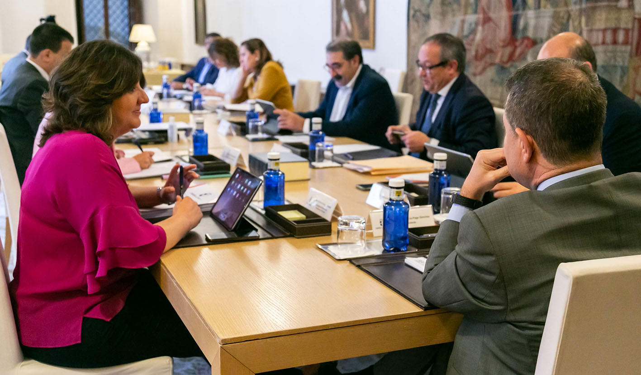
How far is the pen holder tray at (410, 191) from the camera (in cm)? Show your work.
Endpoints: (384, 186), (427, 186)
Physical size ≈ 15.4 cm
Size in the image = 427 - 384 = 43 px
Focal length ≈ 630 px
Depth = focal length × physical size / size in the image = 630 × 15.4 / 43 = 225.6 cm
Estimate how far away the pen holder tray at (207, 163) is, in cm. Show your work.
Endpoints: (189, 156), (230, 170)
Physical size ≈ 18.3 cm
Size in the image = √((230 - 189)² + (170 - 156)²) = 43 px
Depth = focal length × physical size / size in the image = 630 × 18.3 / 43 = 268.1 cm
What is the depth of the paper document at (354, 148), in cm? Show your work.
Endpoints: (333, 150), (380, 147)
Physical size ≈ 24.8 cm
Size in the image = √((380 - 333)² + (150 - 147)²) = 47 px
Depth = focal length × physical size / size in the image = 630 × 24.8 / 47 = 332.4 cm
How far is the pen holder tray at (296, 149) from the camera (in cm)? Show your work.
Endpoints: (282, 143), (308, 155)
Physical size ≈ 14.8 cm
Size in the image = √((308 - 282)² + (155 - 143)²) = 29 px
Depth = focal length × physical size / size in the image = 630 × 14.8 / 29 = 321.5 cm
